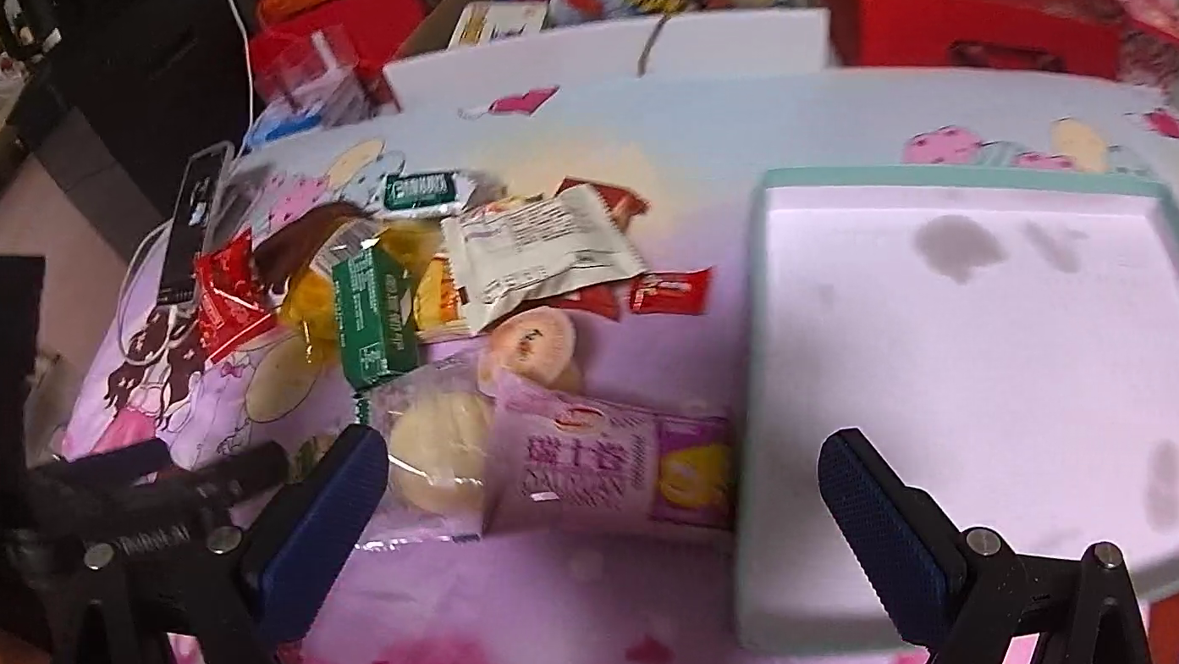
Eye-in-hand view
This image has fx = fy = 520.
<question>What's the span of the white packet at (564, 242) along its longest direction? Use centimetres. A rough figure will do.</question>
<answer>Approximately 8cm.</answer>
